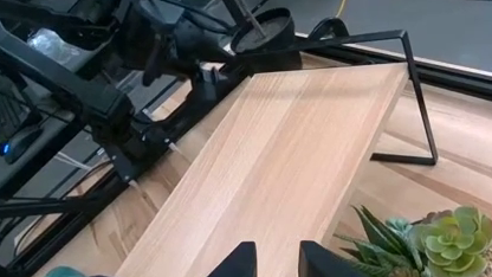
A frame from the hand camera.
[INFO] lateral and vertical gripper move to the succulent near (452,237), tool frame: Right 16.0 centimetres; down 8.9 centimetres.
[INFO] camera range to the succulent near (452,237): 31.5 centimetres.
